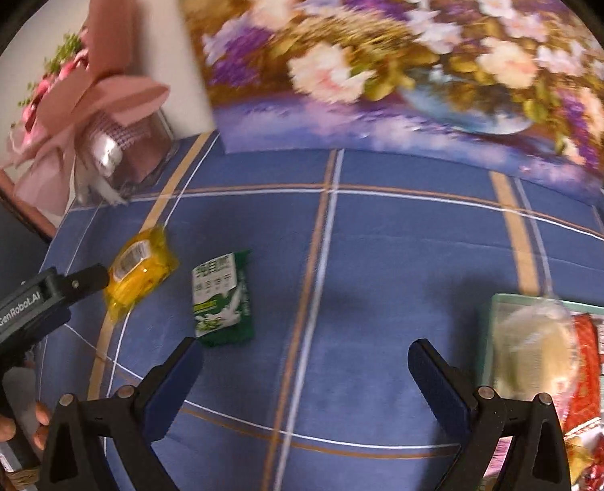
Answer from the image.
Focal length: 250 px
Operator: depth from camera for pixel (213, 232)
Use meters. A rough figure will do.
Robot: 0.25 m
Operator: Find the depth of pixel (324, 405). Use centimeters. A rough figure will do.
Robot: 15 cm
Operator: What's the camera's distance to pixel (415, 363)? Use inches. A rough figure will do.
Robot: 4 in
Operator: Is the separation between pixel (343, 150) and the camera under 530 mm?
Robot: yes
